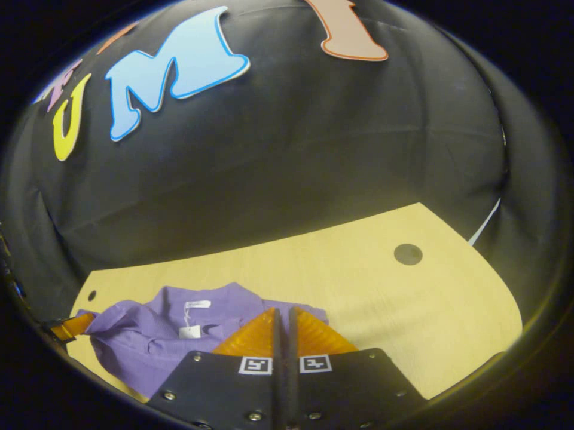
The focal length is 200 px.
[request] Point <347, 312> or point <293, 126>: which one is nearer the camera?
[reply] point <347, 312>
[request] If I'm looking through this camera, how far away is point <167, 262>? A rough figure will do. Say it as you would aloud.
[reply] thirty-eight centimetres
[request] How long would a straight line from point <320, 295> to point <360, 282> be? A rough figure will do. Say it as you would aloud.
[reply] six centimetres
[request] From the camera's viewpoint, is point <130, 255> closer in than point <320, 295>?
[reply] no
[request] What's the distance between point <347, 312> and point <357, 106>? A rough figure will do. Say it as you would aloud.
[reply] thirty-seven centimetres
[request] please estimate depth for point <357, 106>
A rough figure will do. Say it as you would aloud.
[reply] twenty-seven centimetres
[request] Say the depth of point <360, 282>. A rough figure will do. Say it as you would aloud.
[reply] twenty-five centimetres
